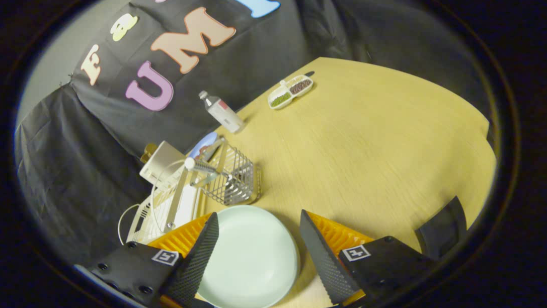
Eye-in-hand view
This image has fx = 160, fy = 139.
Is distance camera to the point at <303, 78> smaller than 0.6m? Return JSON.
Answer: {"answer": true}
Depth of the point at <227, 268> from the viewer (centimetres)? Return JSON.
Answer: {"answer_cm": 19}
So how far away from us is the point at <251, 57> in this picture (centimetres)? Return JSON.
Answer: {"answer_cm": 63}
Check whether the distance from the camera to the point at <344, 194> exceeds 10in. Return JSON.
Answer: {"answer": false}
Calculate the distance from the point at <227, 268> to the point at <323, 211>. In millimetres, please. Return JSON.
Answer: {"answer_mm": 178}
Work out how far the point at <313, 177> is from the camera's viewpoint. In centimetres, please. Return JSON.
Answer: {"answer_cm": 24}
